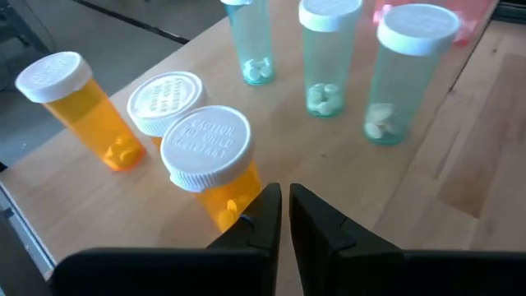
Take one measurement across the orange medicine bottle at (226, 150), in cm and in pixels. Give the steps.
Real size: about 2.8 cm
Endpoints: (187, 190), (250, 126)
Size in the image = sqrt((250 - 187)^2 + (190 - 126)^2) = 90 px
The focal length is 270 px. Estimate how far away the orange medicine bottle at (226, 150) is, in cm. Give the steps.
Depth = focal length * real size / size in the image = 270 * 2.8 / 90 = 8.4 cm
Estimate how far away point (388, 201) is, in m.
0.119
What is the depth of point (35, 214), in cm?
14.0
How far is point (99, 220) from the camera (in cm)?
13.2
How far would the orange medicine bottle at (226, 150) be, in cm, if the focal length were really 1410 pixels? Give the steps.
Depth = focal length * real size / size in the image = 1410 * 2.8 / 90 = 43.9 cm
